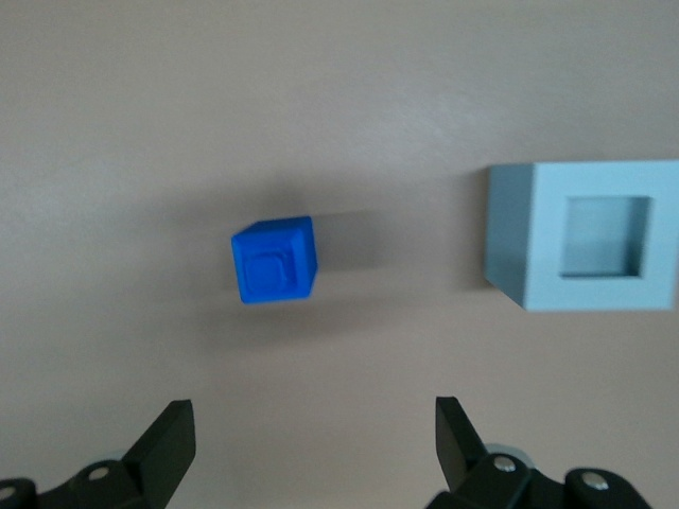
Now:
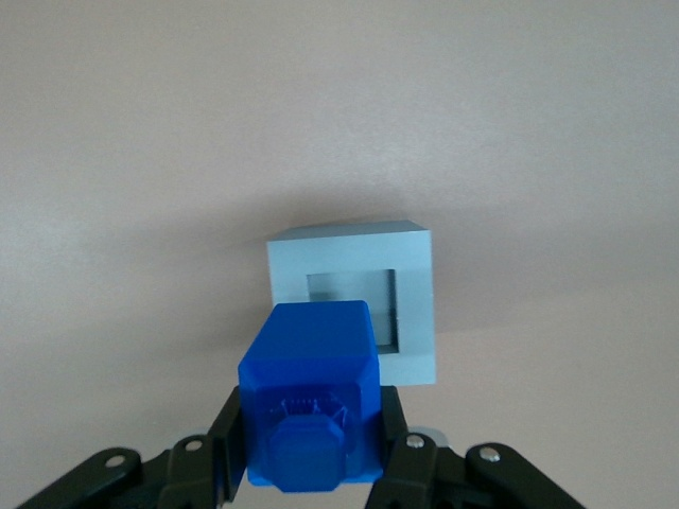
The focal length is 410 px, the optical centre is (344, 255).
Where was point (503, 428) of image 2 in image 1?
[666, 370]
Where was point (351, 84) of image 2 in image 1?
[572, 23]
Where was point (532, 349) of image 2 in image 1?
out of view
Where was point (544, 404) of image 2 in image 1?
out of view
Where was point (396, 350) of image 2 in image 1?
[636, 275]
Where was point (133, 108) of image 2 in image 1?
[353, 35]
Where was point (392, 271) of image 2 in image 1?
[642, 201]
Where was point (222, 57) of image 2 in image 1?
out of view
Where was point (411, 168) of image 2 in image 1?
[617, 111]
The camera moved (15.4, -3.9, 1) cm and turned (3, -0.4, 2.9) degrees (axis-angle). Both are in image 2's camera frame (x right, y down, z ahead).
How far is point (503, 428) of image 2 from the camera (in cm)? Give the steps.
In image 1: (666, 370)
Lens distortion: small
Without the rotation = (666, 370) rotated by (-3, 0.4, -2.9) degrees = (682, 377)
Parallax in x = 682 - 503 = 179 px
Pixels from centre = 682 - 344 = 338 px
Depth = (focal length * move right - pixels from centre * move ahead) / parallax = (410 * 15.4 - 338 * 1) / 179 = (6314 - 338) / 179 = 5976 / 179 = 33.4 cm
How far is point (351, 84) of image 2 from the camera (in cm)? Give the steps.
In image 1: (572, 23)
Lens distortion: small
Without the rotation = (572, 23) rotated by (-3, 0.4, -2.9) degrees = (558, 39)
Parallax in x = 558 - 351 = 207 px
Pixels from centre = 558 - 344 = 214 px
Depth = (focal length * move right - pixels from centre * move ahead) / parallax = (410 * 15.4 - 214 * 1) / 207 = (6314 - 214) / 207 = 6100 / 207 = 29.5 cm
